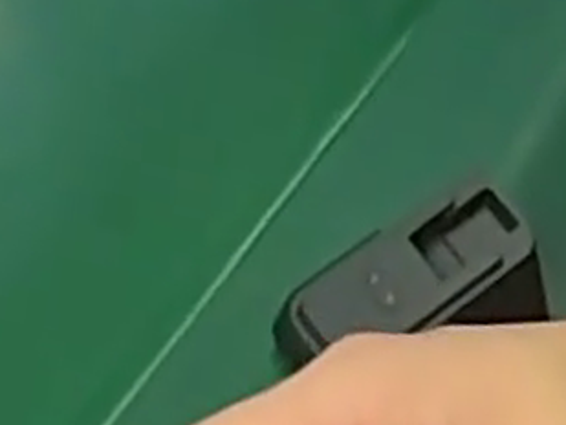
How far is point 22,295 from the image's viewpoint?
736 millimetres

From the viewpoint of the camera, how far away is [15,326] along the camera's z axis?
0.738 metres

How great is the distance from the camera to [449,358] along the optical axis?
0.222 metres

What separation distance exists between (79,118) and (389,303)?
1.244 feet

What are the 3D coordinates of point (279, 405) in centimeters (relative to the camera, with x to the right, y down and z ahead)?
(0.0, 3.0, 22.3)

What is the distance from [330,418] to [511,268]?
140 millimetres

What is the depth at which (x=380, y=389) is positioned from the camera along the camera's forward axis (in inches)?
8.60

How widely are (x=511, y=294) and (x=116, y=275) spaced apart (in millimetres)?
411

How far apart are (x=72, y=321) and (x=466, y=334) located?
53.1 centimetres

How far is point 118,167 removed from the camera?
0.709 metres

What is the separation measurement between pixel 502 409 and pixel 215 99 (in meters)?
0.486

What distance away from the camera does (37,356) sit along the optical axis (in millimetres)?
744

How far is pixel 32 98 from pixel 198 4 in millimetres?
99

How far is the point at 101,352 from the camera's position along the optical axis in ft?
2.441

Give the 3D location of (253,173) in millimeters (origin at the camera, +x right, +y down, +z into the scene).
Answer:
(-14, -20, 706)

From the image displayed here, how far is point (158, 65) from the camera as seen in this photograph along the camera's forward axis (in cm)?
68.3

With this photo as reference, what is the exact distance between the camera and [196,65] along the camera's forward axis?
0.677 m

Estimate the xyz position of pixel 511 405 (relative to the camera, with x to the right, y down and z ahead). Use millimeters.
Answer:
(35, 30, 213)
